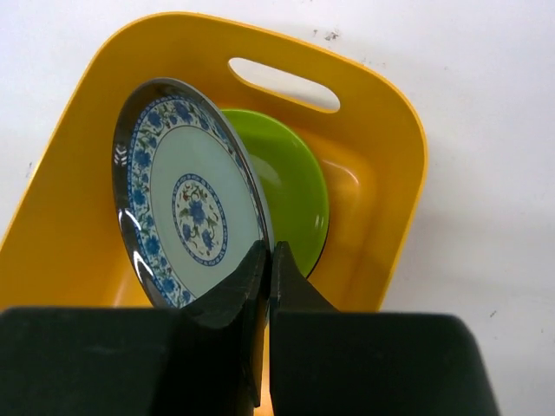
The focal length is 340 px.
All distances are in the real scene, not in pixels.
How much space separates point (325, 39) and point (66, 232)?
0.859ft

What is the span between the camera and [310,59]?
19.4 centimetres

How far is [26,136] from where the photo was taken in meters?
0.34

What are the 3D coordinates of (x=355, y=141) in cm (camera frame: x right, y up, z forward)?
(5.4, 4.9, 26.1)

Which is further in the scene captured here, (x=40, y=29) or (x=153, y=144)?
(x=40, y=29)

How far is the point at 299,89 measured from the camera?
0.995 feet

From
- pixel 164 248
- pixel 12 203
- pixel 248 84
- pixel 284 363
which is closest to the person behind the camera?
pixel 284 363

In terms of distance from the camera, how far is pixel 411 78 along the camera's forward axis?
0.29m

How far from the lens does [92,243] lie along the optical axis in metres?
0.25

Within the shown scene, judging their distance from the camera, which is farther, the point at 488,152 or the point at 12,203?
the point at 12,203

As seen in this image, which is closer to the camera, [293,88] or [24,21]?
[293,88]

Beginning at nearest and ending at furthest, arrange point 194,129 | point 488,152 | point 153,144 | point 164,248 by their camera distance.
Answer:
point 194,129
point 153,144
point 164,248
point 488,152

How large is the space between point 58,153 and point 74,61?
0.19m

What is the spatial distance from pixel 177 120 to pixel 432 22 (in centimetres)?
24.5

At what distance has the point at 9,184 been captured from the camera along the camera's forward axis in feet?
1.10

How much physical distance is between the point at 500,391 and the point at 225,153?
26.9 cm

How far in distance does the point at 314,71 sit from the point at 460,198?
0.530 ft

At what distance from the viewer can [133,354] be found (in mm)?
31

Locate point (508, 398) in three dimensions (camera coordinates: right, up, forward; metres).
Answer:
(0.168, -0.145, 0.253)

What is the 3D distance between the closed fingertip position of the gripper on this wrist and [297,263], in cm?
9.1

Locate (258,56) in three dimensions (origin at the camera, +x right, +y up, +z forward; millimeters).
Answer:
(-16, 92, 210)

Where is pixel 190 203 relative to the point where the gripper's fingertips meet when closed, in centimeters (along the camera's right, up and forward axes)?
(-4.9, 2.0, 4.9)

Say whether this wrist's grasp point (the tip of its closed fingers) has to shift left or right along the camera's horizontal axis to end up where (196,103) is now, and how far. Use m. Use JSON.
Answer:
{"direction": "left", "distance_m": 0.036}

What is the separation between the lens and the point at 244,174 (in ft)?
0.51

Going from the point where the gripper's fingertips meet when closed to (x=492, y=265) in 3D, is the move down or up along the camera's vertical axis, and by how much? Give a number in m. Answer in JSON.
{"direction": "down", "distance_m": 0.028}

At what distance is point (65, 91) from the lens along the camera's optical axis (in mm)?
337

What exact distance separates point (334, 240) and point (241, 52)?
157mm
